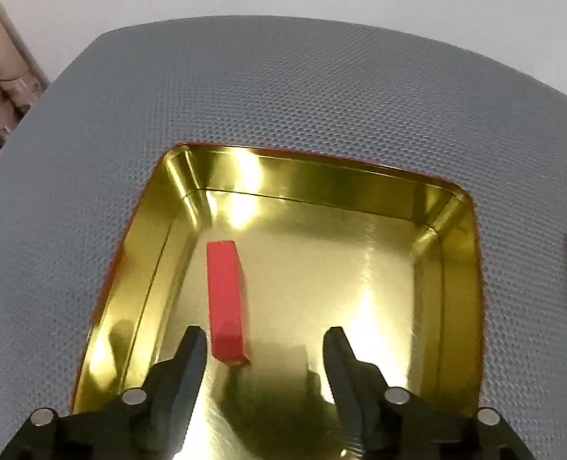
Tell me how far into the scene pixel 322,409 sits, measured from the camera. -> Its depth is about 16.3 centimetres.
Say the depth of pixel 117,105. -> The camera is 29.9 centimetres from pixel 117,105.
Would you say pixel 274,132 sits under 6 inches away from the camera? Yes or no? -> no
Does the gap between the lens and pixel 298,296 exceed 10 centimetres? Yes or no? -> yes
